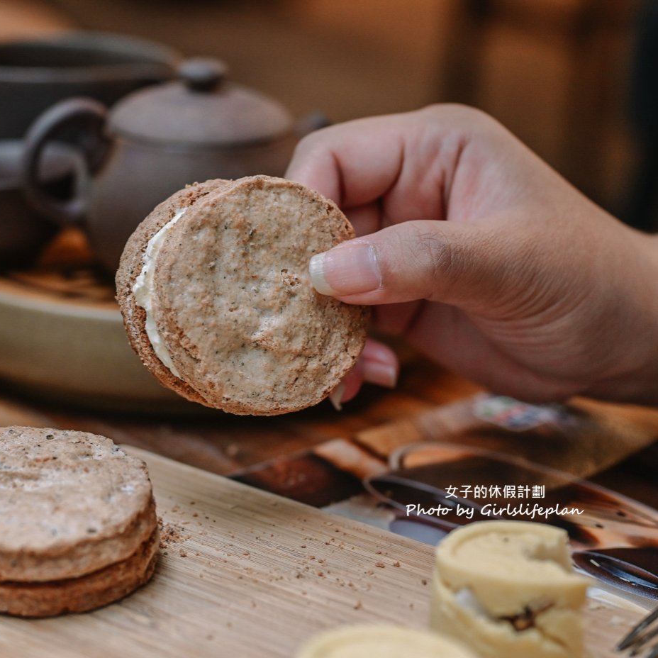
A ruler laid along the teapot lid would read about 6.6 centimetres.
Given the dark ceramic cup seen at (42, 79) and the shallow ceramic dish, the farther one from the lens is the dark ceramic cup.
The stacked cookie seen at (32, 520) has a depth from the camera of 41.1 centimetres.
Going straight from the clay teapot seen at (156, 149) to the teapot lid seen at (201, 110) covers 2.3 centimetres.
